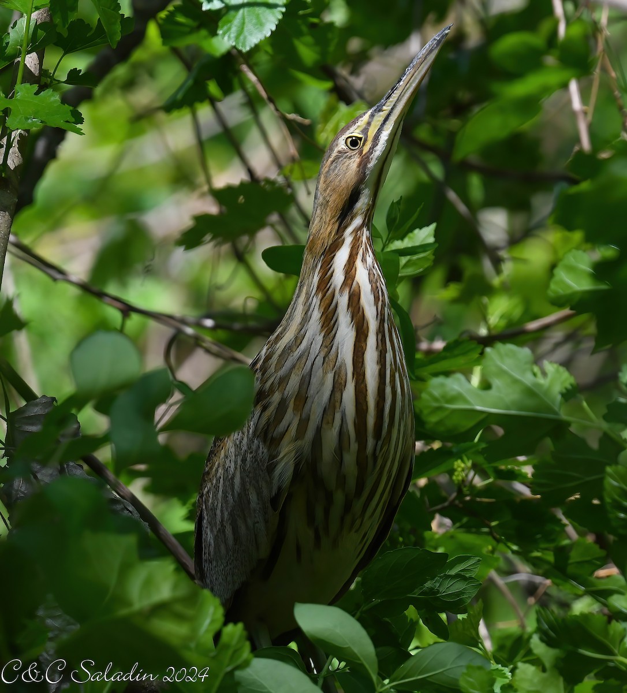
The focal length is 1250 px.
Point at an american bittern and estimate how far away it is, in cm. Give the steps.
Location: (320, 405)
Opposite edges: (270, 634), (440, 31)
Size in the image = √((440 - 270)² + (634 - 31)²) = 627 px
Physical size ≈ 43.0 cm
Distance from the camera = focal length × physical size / size in the image = 1250 × 43.0 / 627 = 85.7 cm
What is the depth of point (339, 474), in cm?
82.5
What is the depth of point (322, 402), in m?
0.816
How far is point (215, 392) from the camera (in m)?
0.556
